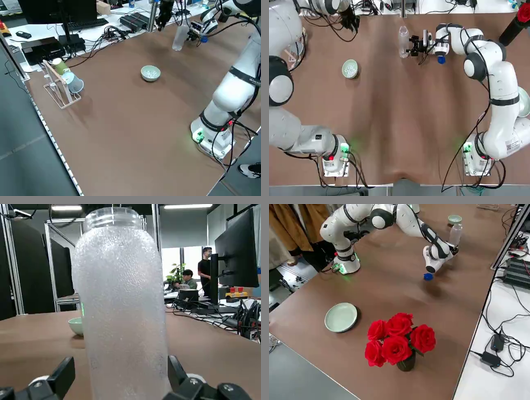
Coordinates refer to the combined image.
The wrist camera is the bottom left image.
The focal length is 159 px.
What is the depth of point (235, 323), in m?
0.548
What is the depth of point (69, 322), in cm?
60.5
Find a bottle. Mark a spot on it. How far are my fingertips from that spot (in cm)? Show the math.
Where the fingertips would meet: pixel (122, 358), depth ≈ 15.6 cm
Bottle: pixel (124, 310), depth ≈ 12.9 cm
Ahead = object depth - fingertip depth = 12.9 - 15.6 = -2.7 cm
Right of the fingertips ≈ 0.3 cm
Down from the fingertips ≈ -4.8 cm
Distance = √(ahead² + right² + down²) = √((-2.7)² + 0.3² + (-4.8)²) = 5.5 cm
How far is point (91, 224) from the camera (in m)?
0.133
